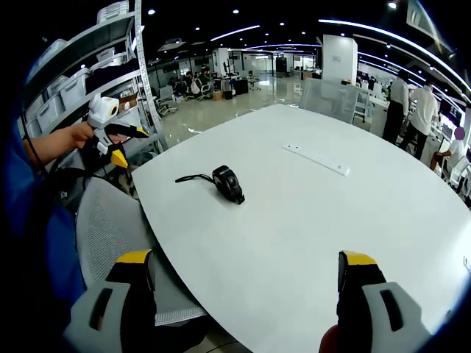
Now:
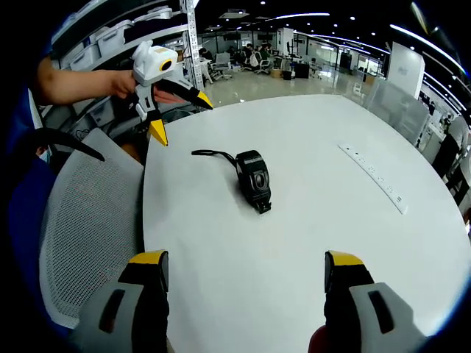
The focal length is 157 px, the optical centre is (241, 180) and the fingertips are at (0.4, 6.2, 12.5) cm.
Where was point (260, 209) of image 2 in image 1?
[238, 201]
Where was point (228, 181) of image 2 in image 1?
[210, 191]
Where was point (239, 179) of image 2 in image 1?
[218, 188]
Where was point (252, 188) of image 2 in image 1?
[229, 188]
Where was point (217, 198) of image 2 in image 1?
[205, 205]
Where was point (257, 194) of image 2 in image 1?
[233, 191]
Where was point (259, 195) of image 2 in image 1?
[234, 192]
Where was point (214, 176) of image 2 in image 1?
[198, 192]
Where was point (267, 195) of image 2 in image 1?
[239, 191]
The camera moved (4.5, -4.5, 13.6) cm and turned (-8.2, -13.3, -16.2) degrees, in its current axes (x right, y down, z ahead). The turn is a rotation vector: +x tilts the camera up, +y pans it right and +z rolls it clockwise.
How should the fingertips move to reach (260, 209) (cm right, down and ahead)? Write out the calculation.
Match in image 1: (238, 201)
Lens distortion: small
Without the rotation = (238, 201) rotated by (8.2, 13.3, 16.2) degrees = (272, 182)
Disparity in y = 182 - 209 = -27 px
Pixels from centre = 182 - 180 = 2 px
Depth = (focal length * move down - pixels from centre * move ahead) / disparity = (157 * (-4.5) - 2 * 13.6) / (-27) = (-706.5 - 27.2) / (-27) = -733.7 / (-27) = 27.2 cm
Right of the camera ≈ 3.4 cm
Down from the camera ≈ 5.2 cm
Offset = (right, down, depth) - fingertips = (3.4, 5.2, 27.2) - (0.4, 6.2, 12.5) = (3.0, -1.0, 14.7) cm
Between the fingers? no
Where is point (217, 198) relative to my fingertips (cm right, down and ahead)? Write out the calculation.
Match in image 1: (205, 205)
Lens distortion: small
Without the rotation = (205, 205) rotated by (8.2, 13.3, 16.2) degrees = (240, 177)
Disparity in x = 240 - 217 = 23 px
Pixels from centre = 240 - 241 = -1 px
Depth = (focal length * move right - pixels from centre * move ahead) / disparity = (157 * 4.5 - (-1) * 13.6) / 23 = (706.5 - (-13.6)) / 23 = 720.1 / 23 = 31.3 cm
Right of the camera ≈ -4.9 cm
Down from the camera ≈ 3.8 cm
Offset = (right, down, depth) - fingertips = (-4.9, 3.8, 31.3) - (0.4, 6.2, 12.5) = (-5.3, -2.4, 18.8) cm
Between the fingers? no
